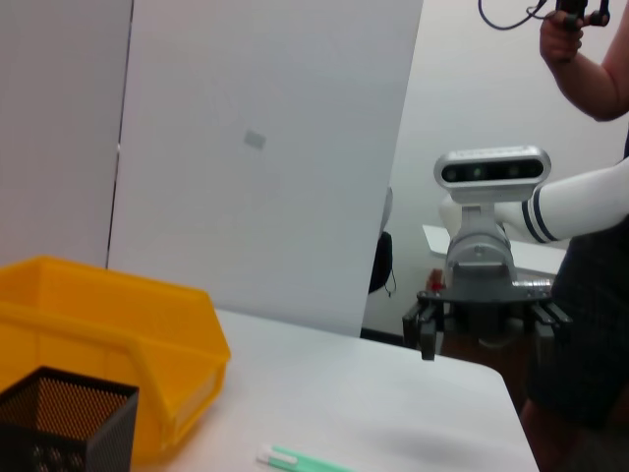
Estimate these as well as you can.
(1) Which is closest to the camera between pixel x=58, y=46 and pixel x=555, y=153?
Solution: pixel x=58, y=46
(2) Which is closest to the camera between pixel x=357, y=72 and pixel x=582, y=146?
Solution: pixel x=357, y=72
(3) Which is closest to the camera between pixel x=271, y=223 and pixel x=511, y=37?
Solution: pixel x=271, y=223
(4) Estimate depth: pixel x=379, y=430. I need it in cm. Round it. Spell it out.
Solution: sixty-two centimetres
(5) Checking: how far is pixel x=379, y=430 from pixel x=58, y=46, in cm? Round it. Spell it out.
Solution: fifty-seven centimetres
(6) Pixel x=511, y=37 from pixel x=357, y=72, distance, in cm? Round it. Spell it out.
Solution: one hundred ninety-six centimetres
